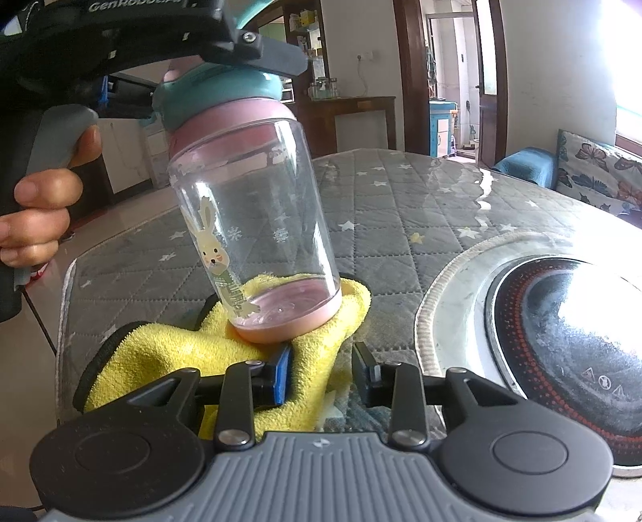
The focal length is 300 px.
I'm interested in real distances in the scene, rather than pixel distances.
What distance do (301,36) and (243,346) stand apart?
154.07 inches

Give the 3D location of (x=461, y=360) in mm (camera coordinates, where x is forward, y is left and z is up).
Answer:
(182, -95, -55)

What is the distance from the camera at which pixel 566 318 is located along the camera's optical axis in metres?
0.19

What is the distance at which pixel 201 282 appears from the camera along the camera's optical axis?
288 mm

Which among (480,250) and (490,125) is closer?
(480,250)

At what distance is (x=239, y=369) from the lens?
0.305 feet

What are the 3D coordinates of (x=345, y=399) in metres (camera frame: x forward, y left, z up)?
(0.166, -0.014, -0.070)

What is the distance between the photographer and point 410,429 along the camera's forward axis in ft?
0.20

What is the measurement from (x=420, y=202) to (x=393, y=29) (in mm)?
2523

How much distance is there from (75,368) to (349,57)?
3.12 metres

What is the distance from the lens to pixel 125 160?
3465 mm

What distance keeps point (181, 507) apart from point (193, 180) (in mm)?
130

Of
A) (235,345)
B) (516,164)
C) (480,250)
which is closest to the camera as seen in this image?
(235,345)

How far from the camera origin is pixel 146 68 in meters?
2.84

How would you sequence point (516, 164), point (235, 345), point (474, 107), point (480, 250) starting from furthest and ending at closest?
point (474, 107) > point (516, 164) > point (480, 250) > point (235, 345)

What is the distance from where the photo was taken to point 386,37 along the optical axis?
1.93 m

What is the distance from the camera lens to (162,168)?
12.172 ft

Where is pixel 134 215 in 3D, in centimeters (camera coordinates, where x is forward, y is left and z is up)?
(290.3, 214.4, 72.6)

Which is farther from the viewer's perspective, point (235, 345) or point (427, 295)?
point (427, 295)

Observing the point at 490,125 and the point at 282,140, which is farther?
the point at 490,125

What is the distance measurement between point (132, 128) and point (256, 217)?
475.3 cm

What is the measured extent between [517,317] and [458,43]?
4.77 meters

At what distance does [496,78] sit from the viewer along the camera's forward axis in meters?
1.50
